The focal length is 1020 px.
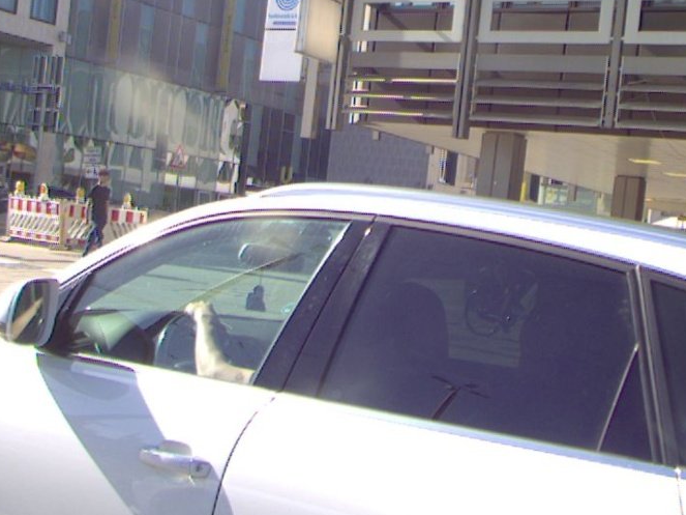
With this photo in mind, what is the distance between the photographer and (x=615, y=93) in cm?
1526

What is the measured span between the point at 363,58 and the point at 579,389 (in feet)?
49.6

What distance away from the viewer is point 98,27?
64.7 m

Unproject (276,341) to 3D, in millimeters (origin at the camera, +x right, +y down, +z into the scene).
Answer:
(-194, 244, 3103)

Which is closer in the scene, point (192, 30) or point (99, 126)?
point (99, 126)

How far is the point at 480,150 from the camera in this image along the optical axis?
71.6 ft

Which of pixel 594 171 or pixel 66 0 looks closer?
pixel 594 171

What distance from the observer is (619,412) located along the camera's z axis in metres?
3.14

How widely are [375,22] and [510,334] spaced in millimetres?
17134

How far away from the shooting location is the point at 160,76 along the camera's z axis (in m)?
69.1

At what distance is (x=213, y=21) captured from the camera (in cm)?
7232

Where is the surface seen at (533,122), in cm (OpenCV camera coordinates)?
(300, -203, 1587)

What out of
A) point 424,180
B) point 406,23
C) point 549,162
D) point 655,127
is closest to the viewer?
point 655,127

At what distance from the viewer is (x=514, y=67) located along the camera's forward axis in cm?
1615

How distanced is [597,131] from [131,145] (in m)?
54.8

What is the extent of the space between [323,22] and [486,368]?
50.2 feet

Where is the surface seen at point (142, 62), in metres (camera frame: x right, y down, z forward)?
(-13.11, -12.31, 67.71)

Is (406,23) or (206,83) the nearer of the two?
(406,23)

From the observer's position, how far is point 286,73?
20.7m

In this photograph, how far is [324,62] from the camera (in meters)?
17.5

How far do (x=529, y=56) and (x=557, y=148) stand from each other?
11.1 feet

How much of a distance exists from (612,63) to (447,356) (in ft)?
45.4

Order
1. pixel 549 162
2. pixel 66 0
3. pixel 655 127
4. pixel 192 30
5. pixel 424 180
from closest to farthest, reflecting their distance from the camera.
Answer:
pixel 655 127, pixel 549 162, pixel 66 0, pixel 192 30, pixel 424 180
